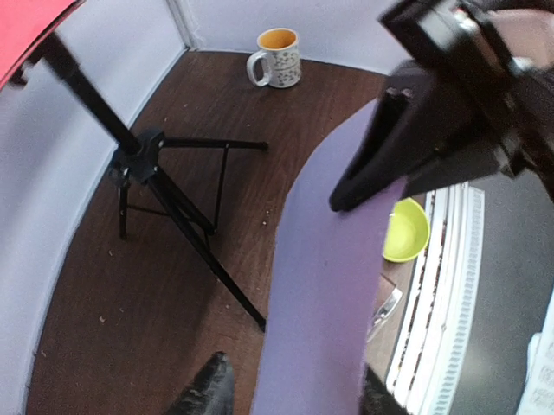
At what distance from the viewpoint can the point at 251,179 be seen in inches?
21.95

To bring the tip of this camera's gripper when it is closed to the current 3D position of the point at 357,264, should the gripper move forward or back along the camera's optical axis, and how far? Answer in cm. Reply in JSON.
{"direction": "forward", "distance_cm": 1.9}

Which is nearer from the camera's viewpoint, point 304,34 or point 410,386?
point 410,386

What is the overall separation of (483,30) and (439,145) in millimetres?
50

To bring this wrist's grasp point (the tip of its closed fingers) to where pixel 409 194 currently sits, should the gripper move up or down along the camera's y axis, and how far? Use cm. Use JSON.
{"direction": "up", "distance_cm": 6.3}

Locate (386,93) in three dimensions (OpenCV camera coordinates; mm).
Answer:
(52, -62, 132)

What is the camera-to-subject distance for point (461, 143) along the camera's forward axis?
9.9 centimetres

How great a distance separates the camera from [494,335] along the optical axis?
1.293ft

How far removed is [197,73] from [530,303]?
0.94 m

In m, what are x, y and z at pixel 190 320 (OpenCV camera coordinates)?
(-0.164, 0.181, 0.468)

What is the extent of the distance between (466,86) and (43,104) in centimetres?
66.9

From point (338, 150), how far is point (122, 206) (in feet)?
1.15

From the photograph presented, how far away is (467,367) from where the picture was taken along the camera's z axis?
1.259 ft

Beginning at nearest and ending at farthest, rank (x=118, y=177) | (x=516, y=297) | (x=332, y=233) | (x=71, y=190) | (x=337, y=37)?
(x=332, y=233) → (x=118, y=177) → (x=516, y=297) → (x=71, y=190) → (x=337, y=37)

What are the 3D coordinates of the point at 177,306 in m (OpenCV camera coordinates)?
(-0.191, 0.160, 0.479)

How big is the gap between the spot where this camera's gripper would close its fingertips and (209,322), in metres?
0.41

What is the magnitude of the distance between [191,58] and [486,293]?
92.2 cm

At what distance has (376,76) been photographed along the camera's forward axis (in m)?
0.64

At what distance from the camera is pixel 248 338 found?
1.473 feet

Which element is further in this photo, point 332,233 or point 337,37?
point 337,37

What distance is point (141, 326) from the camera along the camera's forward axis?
0.47 m

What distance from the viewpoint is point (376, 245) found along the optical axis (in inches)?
4.26

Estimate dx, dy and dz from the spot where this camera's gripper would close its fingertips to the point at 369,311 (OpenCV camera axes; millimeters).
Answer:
(28, -20, 2)

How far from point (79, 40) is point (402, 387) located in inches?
36.05

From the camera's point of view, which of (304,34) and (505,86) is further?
(304,34)

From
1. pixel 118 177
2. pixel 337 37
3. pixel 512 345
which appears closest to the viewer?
pixel 118 177

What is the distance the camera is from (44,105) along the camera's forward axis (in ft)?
1.38
